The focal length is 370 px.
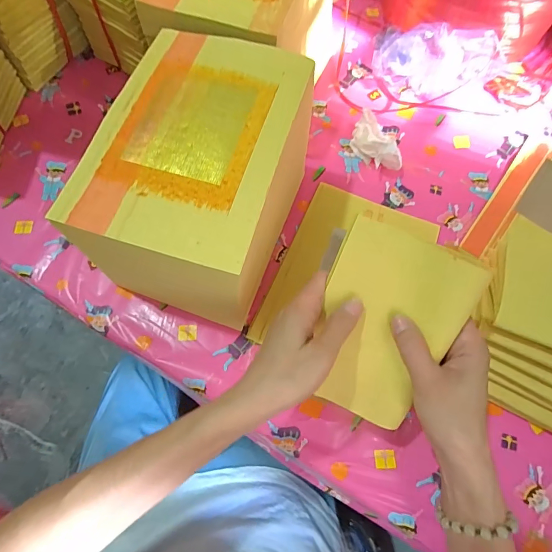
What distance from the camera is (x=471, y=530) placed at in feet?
0.916

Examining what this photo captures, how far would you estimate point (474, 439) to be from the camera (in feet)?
0.877

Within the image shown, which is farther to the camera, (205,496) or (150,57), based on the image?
(205,496)

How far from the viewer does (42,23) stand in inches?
18.89

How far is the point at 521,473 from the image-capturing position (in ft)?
1.241

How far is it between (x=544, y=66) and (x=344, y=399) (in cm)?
61.9

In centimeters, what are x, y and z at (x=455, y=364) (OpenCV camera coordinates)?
(14.0, 6.9, 29.0)

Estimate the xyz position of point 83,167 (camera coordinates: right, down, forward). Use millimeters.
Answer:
(-161, -90, 312)

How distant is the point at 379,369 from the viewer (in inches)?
12.58

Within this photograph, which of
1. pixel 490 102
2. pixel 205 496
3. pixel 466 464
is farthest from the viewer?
pixel 490 102

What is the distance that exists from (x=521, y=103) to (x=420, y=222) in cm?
26.8

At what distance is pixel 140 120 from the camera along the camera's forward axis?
332 millimetres

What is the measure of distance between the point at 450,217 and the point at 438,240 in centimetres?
4.2

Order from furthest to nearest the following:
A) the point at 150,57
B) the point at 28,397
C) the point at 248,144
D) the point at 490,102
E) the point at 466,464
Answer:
1. the point at 28,397
2. the point at 490,102
3. the point at 150,57
4. the point at 248,144
5. the point at 466,464

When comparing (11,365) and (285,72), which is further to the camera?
(11,365)

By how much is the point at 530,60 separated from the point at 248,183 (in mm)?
574

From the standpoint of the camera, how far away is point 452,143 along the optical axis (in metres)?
0.536

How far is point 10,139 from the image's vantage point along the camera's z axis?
500mm

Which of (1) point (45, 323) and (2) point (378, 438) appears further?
(1) point (45, 323)

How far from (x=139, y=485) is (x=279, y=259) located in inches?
10.95

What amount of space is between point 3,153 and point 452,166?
61.1cm

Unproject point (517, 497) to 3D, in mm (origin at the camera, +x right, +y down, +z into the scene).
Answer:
(240, 220, 370)

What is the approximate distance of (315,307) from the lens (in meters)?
0.295
